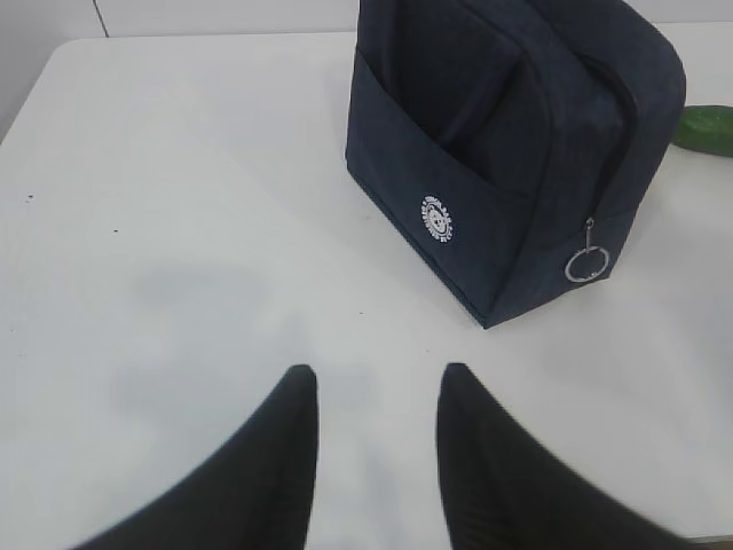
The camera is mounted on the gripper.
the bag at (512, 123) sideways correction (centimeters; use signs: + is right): 7.4
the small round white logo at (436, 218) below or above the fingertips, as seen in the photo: above
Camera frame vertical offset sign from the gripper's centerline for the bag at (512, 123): up
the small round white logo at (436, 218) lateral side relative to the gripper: right
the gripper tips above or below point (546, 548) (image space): above
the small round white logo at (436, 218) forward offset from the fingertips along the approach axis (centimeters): 27.1
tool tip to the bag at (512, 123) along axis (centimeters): 20.6
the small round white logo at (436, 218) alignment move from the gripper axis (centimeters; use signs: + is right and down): (4.4, 4.2)
